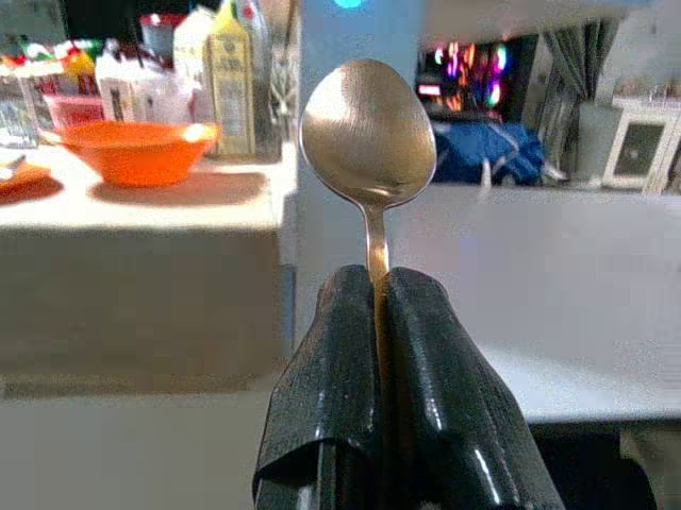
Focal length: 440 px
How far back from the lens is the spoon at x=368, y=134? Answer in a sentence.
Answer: From where the picture was taken, the spoon at x=368, y=134 is about 132 millimeters away.
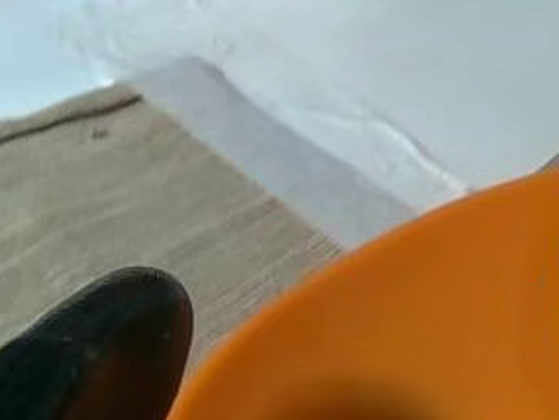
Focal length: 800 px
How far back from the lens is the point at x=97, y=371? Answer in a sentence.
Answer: From where the picture was taken, the point at x=97, y=371 is about 78 millimeters away.
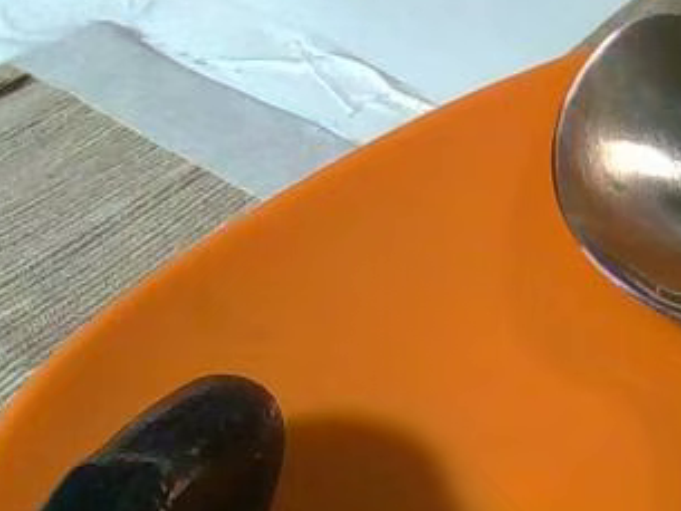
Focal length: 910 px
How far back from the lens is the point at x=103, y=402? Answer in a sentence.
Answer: From where the picture was taken, the point at x=103, y=402 is about 111 millimeters away.
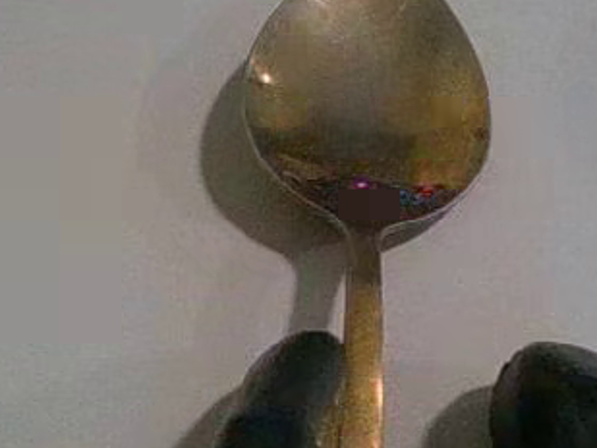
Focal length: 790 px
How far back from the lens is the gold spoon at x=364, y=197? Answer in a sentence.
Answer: From where the picture was taken, the gold spoon at x=364, y=197 is about 117 millimeters away.
